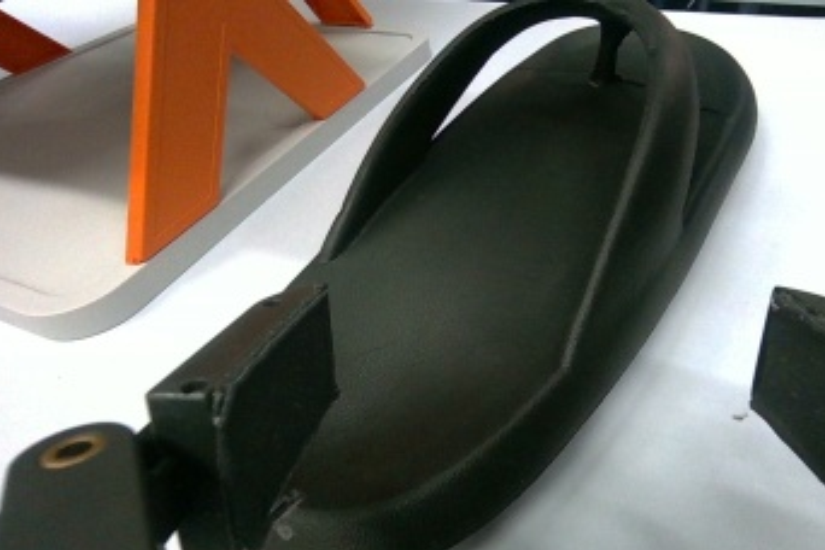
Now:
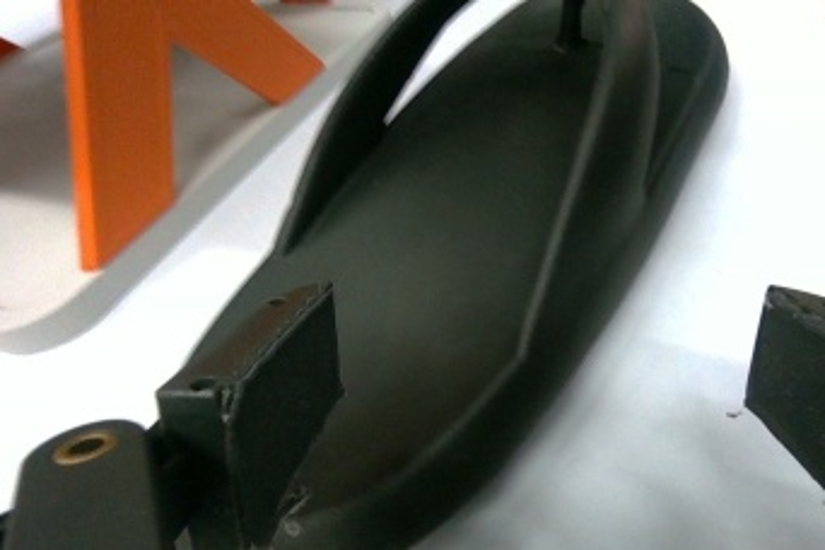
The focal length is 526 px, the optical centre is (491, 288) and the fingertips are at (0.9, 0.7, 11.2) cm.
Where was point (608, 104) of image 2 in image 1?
[655, 134]
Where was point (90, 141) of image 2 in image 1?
[149, 142]
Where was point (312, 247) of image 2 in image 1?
[356, 253]
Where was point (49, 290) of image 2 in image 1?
[92, 280]
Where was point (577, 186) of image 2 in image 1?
[624, 210]
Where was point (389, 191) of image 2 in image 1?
[432, 206]
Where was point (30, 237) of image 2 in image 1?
[76, 229]
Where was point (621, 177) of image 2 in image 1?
[663, 205]
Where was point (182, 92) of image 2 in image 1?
[233, 103]
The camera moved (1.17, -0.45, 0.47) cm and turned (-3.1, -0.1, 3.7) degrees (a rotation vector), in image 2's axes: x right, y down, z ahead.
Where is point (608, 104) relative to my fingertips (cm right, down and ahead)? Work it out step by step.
Same point in image 1: (655, 134)
Lens distortion: small
Without the rotation = (655, 134) rotated by (3.1, 0.1, -3.7) degrees = (648, 92)
Parallax in x = 648 - 608 = 40 px
Pixels from centre = 648 - 491 = 157 px
Depth = (focal length * move right - pixels from centre * move ahead) / parallax = (526 * 1.17 - 157 * 0.47) / 40 = (615.42 - 73.79) / 40 = 541.63 / 40 = 13.5 cm
Right of the camera = (x - centre x) * depth / focal length = (608 - 491) * 13.5 / 526 = 3.0 cm
Down from the camera = (y - centre y) * depth / focal length = (104 - 288) * 13.5 / 526 = -4.7 cm
Offset = (right, down, depth) - fingertips = (3.0, -4.7, 13.5) - (0.9, 0.7, 11.2) = (2.1, -5.4, 2.3) cm
If I closed now, would that point be between the fingertips? no
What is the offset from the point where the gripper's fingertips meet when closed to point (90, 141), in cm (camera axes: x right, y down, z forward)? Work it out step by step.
Same point in image 1: (149, 142)
Lens distortion: small
Without the rotation = (149, 142) rotated by (3.1, 0.1, -3.7) degrees = (135, 134)
Parallax in x = 135 - 90 = 45 px
Pixels from centre = 135 - 491 = -356 px
Depth = (focal length * move right - pixels from centre * move ahead) / parallax = (526 * 1.17 - (-356) * 0.47) / 45 = (615.42 - (-167.32)) / 45 = 782.74 / 45 = 17.4 cm
Right of the camera = (x - centre x) * depth / focal length = (90 - 491) * 17.4 / 526 = -13.3 cm
Down from the camera = (y - centre y) * depth / focal length = (141 - 288) * 17.4 / 526 = -4.9 cm
Offset = (right, down, depth) - fingertips = (-13.3, -4.9, 17.4) - (0.9, 0.7, 11.2) = (-14.2, -5.6, 6.2) cm
If I closed now, would that point be between the fingertips? no
